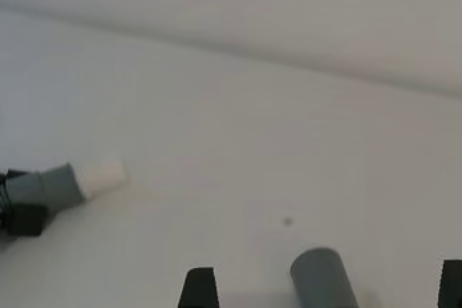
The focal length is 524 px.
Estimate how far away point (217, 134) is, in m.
0.372
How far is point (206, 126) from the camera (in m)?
0.378
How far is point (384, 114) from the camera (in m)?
0.392
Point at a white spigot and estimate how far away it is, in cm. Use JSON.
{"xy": [101, 177], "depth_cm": 32.7}
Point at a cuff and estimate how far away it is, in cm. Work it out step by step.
Position in the image: (320, 280)
Edge pixels: (297, 298), (348, 281)
Size in pixels = √((348 − 297)² + (298 − 281)²) = 54 px
True size ≈ 2.6 cm
Depth = focal length × true size / size in pixels = 524 × 2.6 / 54 = 25.2 cm
